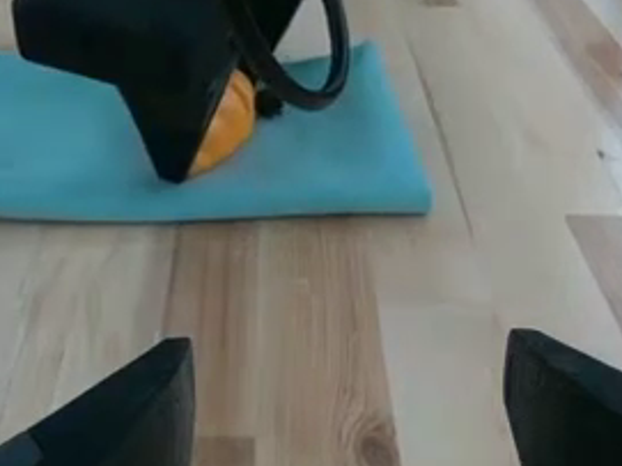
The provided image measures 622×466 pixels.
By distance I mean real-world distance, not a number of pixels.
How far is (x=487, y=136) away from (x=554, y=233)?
0.077 m

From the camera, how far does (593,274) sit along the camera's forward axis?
0.300 m

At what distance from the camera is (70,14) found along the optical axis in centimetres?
22.2

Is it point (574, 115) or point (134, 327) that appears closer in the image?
point (134, 327)

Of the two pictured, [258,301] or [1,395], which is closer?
[1,395]

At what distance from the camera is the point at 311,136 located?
0.345 m

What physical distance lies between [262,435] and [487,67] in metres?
0.287

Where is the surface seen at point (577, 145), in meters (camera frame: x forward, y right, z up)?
(0.377, 0.133, 0.043)

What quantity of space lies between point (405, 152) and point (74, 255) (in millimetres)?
149

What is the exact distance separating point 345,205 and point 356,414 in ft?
0.343

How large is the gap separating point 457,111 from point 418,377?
0.188 metres

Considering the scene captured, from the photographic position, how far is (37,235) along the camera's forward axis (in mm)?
297

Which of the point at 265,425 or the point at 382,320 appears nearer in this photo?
the point at 265,425

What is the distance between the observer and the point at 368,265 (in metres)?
0.296

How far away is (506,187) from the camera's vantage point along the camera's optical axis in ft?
1.128

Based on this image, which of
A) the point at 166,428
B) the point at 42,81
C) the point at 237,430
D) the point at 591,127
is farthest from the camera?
the point at 591,127

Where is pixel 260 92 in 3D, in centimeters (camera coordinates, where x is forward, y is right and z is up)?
(36.4, -2.5, 6.8)

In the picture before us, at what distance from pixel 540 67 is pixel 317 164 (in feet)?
0.613

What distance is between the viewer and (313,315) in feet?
0.893

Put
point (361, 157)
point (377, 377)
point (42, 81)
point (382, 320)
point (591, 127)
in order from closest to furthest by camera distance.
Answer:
point (377, 377), point (382, 320), point (361, 157), point (42, 81), point (591, 127)

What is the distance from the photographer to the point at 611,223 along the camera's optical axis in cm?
32.7

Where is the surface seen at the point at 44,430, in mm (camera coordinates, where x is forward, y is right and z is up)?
(73, -27, -20)

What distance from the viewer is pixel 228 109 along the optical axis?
33.0 cm
